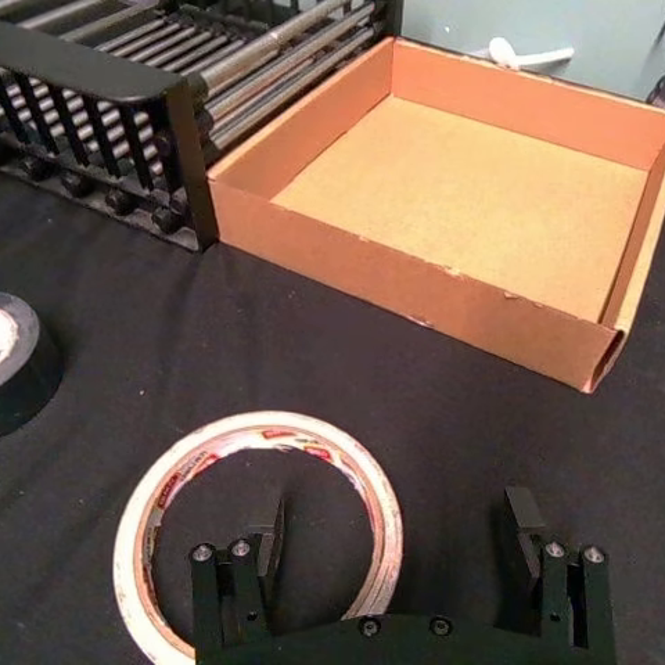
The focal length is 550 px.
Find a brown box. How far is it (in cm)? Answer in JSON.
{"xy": [480, 200], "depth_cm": 31.9}
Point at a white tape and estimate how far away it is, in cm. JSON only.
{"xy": [265, 430], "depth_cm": 20.9}
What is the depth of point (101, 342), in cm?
24.0
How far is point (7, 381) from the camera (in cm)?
19.8
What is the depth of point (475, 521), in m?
0.19
